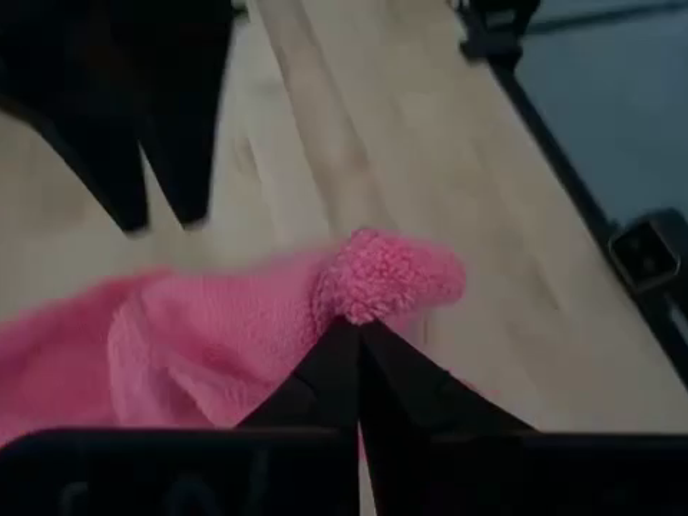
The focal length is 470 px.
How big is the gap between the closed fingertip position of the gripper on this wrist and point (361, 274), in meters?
0.018

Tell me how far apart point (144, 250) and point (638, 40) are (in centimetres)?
202.3

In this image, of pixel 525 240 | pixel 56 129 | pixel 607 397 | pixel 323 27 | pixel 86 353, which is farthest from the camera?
pixel 323 27

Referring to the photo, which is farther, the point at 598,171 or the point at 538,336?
the point at 598,171

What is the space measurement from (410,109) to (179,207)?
0.304m

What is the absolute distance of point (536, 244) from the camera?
0.373m

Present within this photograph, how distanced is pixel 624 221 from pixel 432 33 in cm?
25.1

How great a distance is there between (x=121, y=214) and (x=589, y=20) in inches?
81.18

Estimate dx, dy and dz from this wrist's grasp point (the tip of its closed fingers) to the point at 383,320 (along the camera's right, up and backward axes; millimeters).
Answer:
(5, 5, -3)

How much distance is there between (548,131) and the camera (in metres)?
0.423

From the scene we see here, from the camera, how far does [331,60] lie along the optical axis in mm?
437

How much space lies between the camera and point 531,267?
1.191 feet

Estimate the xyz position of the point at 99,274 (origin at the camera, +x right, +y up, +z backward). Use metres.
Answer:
(-0.175, -0.012, -0.322)

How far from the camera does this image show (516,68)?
0.467 m

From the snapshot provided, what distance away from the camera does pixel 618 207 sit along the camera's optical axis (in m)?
0.394

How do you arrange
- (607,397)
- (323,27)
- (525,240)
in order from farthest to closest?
(323,27) → (525,240) → (607,397)

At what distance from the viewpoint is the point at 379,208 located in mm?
371

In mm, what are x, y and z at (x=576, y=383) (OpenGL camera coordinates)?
(160, -87, -326)

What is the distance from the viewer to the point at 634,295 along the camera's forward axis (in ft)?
1.171

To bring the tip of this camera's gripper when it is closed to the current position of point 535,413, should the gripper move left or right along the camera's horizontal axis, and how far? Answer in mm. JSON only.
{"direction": "right", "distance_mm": 122}

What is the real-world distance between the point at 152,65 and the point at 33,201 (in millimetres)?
268

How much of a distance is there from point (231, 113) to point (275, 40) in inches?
3.89

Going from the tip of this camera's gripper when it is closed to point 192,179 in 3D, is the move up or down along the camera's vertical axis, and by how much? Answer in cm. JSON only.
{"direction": "up", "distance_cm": 4.8}

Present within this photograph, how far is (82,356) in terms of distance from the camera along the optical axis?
261 mm

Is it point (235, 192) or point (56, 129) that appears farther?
point (235, 192)

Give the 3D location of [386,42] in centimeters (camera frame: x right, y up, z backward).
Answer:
(4.0, 21.0, -45.4)

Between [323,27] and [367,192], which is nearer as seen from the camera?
[367,192]
